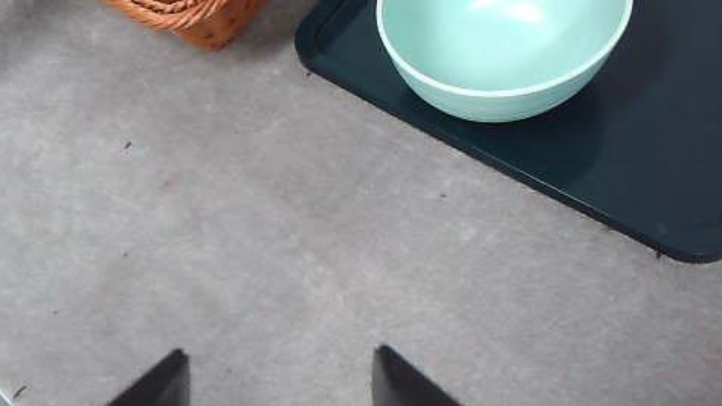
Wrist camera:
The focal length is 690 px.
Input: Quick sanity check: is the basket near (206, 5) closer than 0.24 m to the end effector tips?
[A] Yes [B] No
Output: B
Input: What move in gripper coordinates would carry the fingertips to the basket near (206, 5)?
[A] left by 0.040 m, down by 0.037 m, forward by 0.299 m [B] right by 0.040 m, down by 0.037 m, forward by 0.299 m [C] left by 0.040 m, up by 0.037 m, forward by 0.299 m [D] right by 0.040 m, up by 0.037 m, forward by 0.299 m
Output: C
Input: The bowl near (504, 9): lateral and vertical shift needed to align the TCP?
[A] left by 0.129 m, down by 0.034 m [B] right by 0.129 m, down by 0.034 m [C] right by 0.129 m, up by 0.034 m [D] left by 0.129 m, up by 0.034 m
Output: C
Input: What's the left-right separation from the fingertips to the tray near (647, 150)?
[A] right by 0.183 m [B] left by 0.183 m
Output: A
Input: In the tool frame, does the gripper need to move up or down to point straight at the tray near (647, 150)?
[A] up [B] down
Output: B
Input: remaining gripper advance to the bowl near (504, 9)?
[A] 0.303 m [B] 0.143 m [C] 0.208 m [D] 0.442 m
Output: A
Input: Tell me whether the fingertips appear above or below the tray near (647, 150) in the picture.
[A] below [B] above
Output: A
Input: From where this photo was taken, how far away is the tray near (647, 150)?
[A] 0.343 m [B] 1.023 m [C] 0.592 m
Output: A
